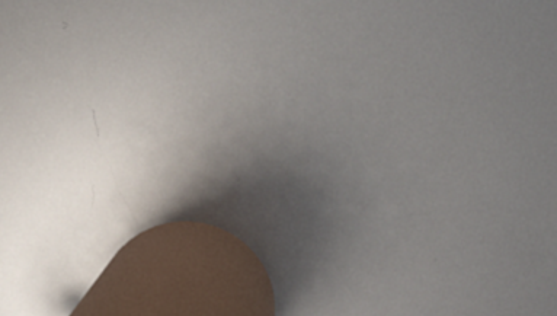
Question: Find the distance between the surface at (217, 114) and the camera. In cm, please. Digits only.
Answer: 33.0

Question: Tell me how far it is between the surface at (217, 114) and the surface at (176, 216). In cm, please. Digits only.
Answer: 4.9

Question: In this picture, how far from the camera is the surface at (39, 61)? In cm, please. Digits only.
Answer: 32.7

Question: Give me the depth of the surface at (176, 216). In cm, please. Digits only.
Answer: 33.8

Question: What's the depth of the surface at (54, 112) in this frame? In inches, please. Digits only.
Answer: 13.0

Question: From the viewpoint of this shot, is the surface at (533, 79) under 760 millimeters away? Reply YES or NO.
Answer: YES

